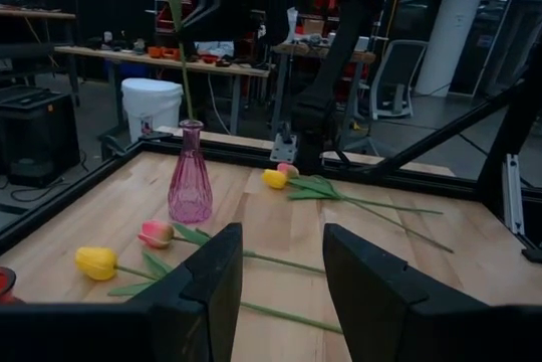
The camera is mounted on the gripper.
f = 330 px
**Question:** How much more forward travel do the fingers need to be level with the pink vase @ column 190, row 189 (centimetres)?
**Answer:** ~34.9 cm

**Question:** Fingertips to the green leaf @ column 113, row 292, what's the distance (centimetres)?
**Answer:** ~30.6 cm

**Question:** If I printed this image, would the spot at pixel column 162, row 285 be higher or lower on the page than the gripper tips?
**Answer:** lower

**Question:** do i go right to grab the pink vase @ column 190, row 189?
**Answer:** no

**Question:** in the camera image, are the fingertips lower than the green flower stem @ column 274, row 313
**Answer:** no

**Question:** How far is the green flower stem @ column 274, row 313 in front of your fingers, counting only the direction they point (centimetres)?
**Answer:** ~18.6 cm

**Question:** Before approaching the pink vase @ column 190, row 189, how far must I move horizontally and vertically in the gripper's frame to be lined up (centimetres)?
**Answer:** left: 11.1 cm, down: 11.5 cm

